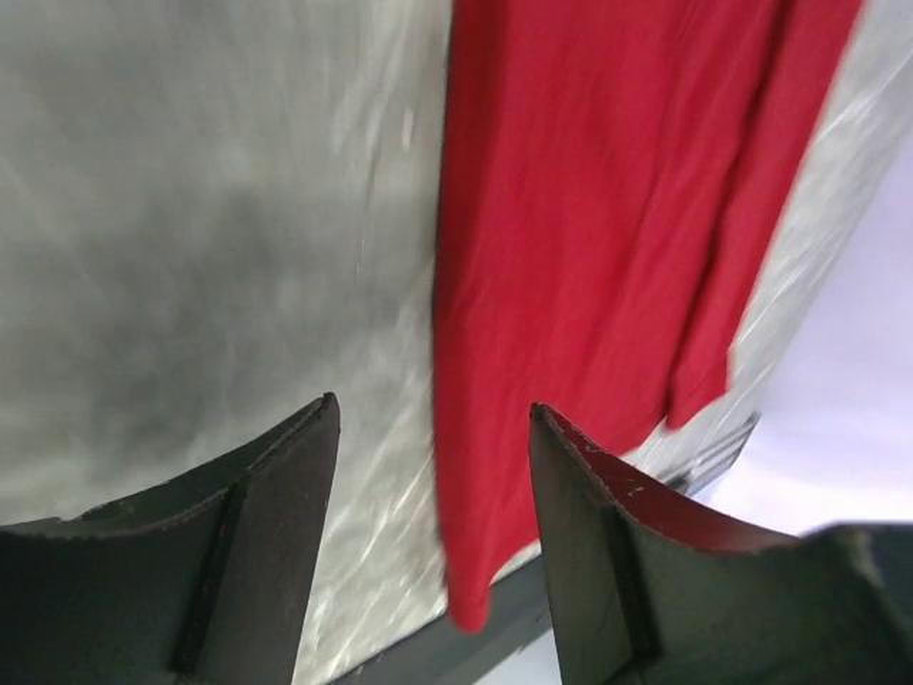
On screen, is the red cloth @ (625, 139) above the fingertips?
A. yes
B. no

A

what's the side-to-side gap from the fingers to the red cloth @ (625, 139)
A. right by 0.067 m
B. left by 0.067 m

A

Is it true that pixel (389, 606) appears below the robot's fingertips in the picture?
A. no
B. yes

B

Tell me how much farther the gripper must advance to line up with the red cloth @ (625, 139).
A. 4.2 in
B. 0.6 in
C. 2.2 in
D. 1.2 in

A

